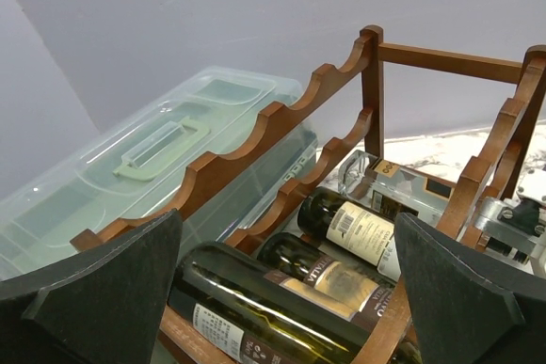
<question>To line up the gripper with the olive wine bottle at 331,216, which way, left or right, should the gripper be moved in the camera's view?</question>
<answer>Right</answer>
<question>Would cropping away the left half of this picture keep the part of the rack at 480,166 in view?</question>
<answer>Yes</answer>
